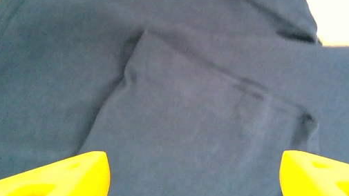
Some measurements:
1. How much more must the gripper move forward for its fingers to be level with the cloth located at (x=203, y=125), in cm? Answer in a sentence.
Moving straight along its axis, the tool tip reaches the level of the cloth located at (x=203, y=125) after 8.6 centimeters.
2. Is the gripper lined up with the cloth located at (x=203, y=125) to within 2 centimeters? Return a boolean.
false
